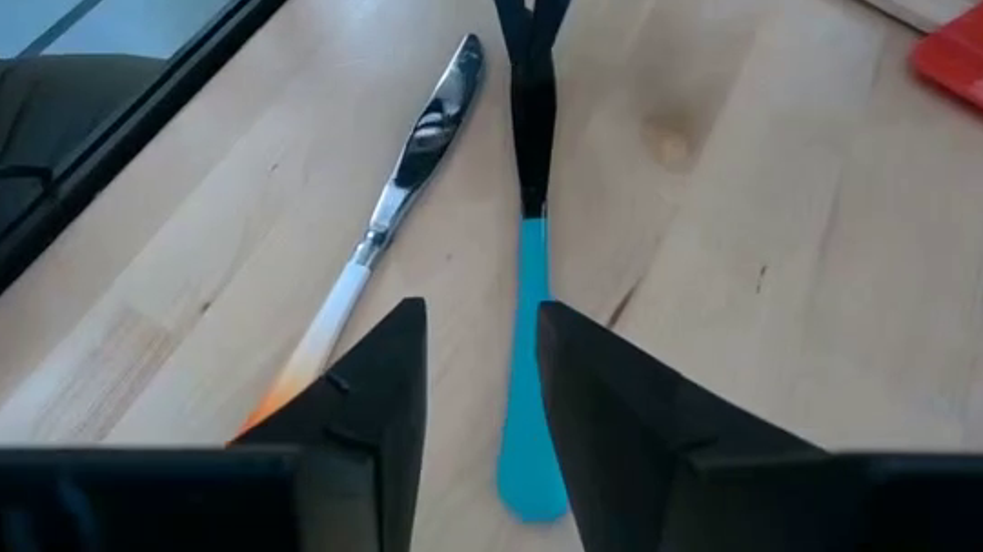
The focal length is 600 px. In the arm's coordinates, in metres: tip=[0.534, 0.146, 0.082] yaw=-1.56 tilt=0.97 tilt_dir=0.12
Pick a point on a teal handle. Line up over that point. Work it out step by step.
Teal handle: pixel (530, 481)
Spot straight below the gripper: (517, 451)
Error right in the image ≈ 0.003 m
Error up in the image ≈ -0.009 m
Image right, in the arm's axes = (cos(yaw), sin(yaw)) = (cos(-1.56), sin(-1.56)) = (0.011, -1.000)
Image up, in the arm's axes = (-sin(yaw), cos(yaw)) = (1.000, 0.011)
Move = error right × image right + error up × image up = 0.003 × (0.011, -1.000) + (-0.009) × (1.000, 0.011) = (-0.009, -0.003) m
Goal = tip + move = (0.534, 0.146) + (-0.009, -0.003) = (0.525, 0.143) m
Length of the move = √((-0.009)² + (-0.003)²) = 0.009 m
Already lined up (within 0.02 m)? 0.009 < 0.02, so yes
